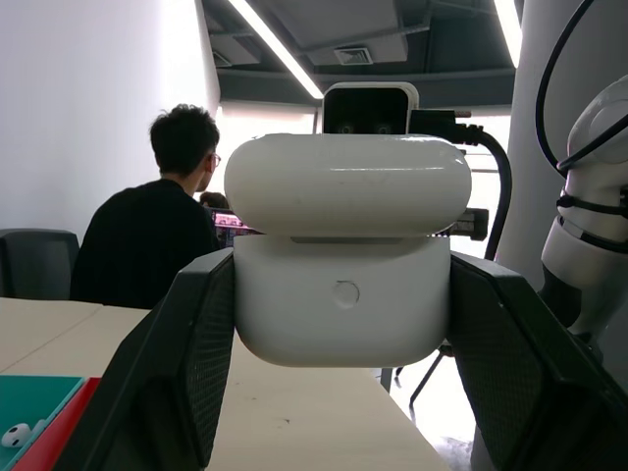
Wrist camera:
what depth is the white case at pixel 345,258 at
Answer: About 3.4 inches
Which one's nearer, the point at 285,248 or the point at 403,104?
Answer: The point at 285,248
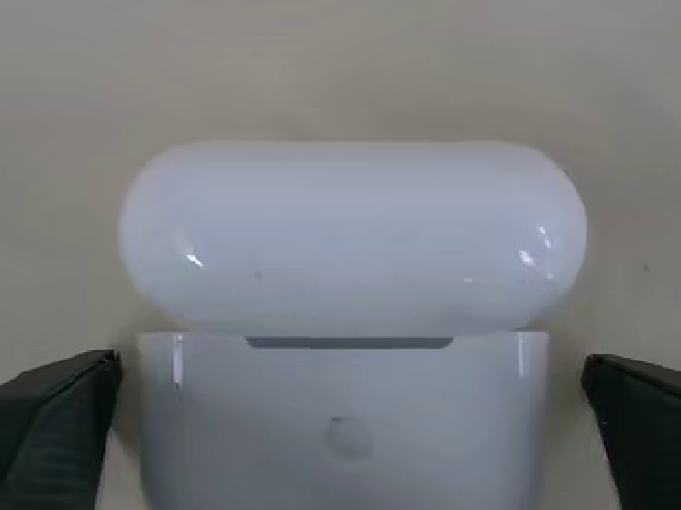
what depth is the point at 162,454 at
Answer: About 3.4 inches
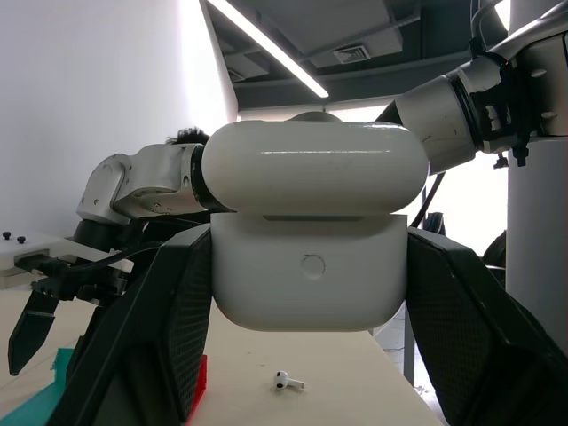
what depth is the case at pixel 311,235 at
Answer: About 3.4 inches
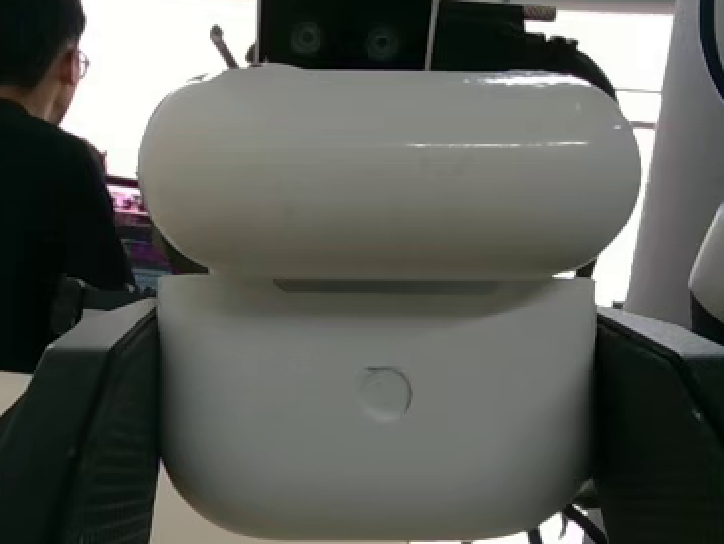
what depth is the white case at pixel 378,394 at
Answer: About 3.4 inches
